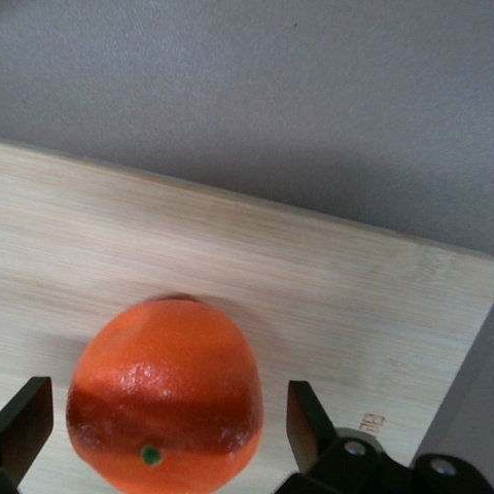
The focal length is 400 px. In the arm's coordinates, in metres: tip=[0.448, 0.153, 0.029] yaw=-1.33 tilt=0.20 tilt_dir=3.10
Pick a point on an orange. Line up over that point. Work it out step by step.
Orange: pixel (166, 401)
Spot straight below the gripper: (170, 402)
Gap right in the image ≈ 0.002 m
Gap up in the image ≈ 0.022 m
Image right, in the arm's axes = (cos(yaw), sin(yaw)) = (cos(-1.33), sin(-1.33)) = (0.238, -0.971)
Image up, in the arm's axes = (-sin(yaw), cos(yaw)) = (0.971, 0.238)
Move = gap right × image right + gap up × image up = 0.002 × (0.238, -0.971) + 0.022 × (0.971, 0.238) = (0.022, 0.003) m
Goal = tip + move = (0.448, 0.153) + (0.022, 0.003) = (0.470, 0.156) m
Distance to move = √(0.022² + 0.003²) = 0.022 m
Lined up before moving (within 0.02 m)? 0.022 ≥ 0.02, so no
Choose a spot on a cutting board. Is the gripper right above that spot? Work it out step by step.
Cutting board: pixel (22, 247)
Spot straight below the gripper: (170, 402)
Gap right in the image ≈ -0.065 m
Gap up in the image ≈ 0.061 m
Image right, in the arm's axes = (cos(yaw), sin(yaw)) = (cos(-1.33), sin(-1.33)) = (0.238, -0.971)
Image up, in the arm's axes = (-sin(yaw), cos(yaw)) = (0.971, 0.238)
Move = gap right × image right + gap up × image up = -0.065 × (0.238, -0.971) + 0.061 × (0.971, 0.238) = (0.044, 0.078) m
Goal = tip + move = (0.448, 0.153) + (0.044, 0.078) = (0.492, 0.231) m
Distance to move = √(0.044² + 0.078²) = 0.090 m
Lined up (within 0.02 m)? 0.090 ≥ 0.02, so no
